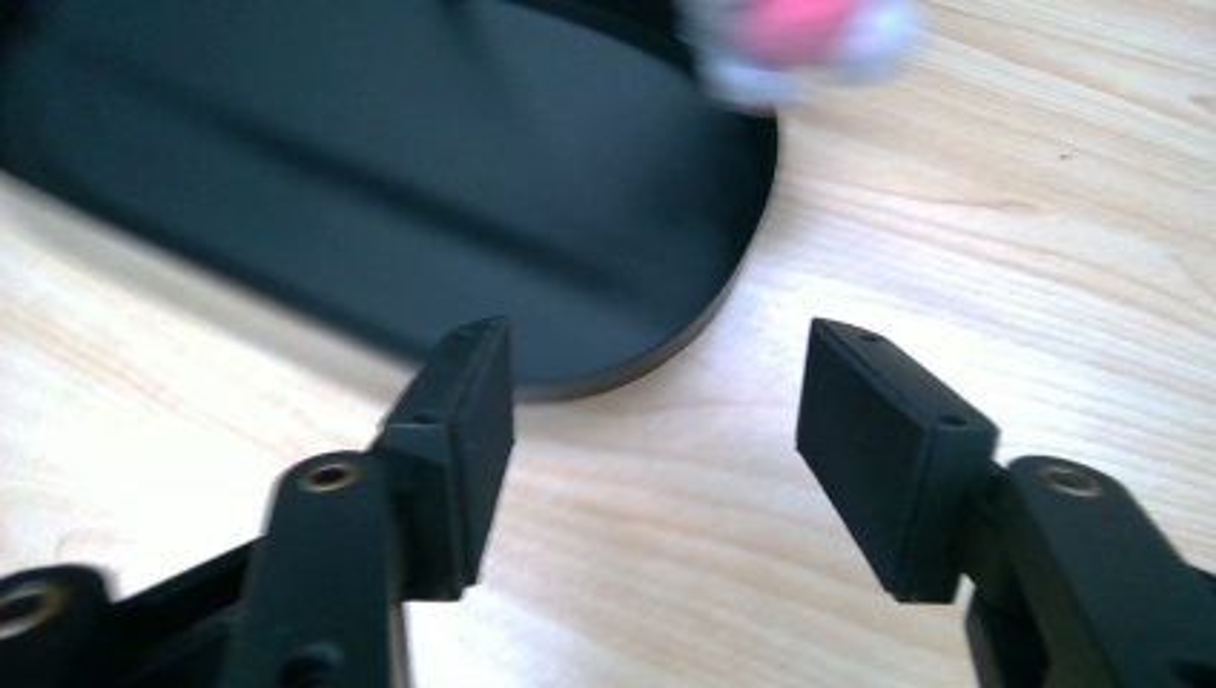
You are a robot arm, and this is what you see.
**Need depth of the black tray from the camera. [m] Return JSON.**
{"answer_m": 0.218}

